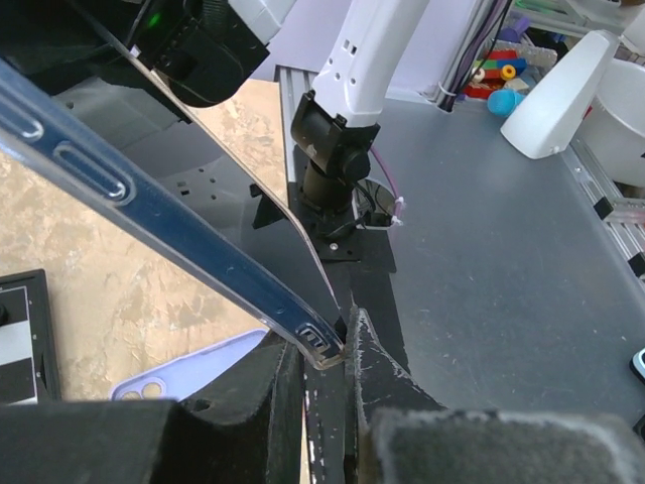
Operator: The point at (492,95) or the point at (474,297): which one is farther away from the camera?
Robot: The point at (492,95)
Operator: The point at (51,74) or the point at (55,340): which one is farther away from the camera?
Robot: The point at (55,340)
Operator: The point at (391,333) or the point at (225,78): which one is farther away from the camera?
Robot: The point at (391,333)
